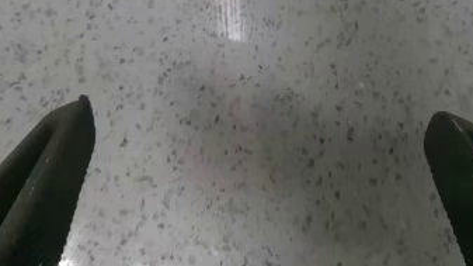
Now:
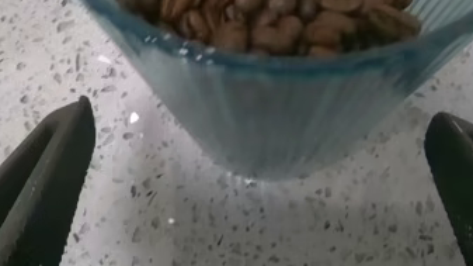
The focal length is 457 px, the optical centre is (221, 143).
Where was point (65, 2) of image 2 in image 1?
out of view
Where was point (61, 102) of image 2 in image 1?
out of view
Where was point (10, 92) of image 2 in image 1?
out of view
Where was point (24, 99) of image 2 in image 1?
out of view
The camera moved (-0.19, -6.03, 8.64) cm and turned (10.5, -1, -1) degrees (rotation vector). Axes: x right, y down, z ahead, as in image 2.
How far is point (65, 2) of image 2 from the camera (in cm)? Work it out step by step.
Match in image 1: out of view, so can't triangulate
Estimated depth ≈ 18.6 cm
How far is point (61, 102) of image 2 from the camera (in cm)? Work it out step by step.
Match in image 1: out of view, so can't triangulate
Estimated depth ≈ 17.4 cm
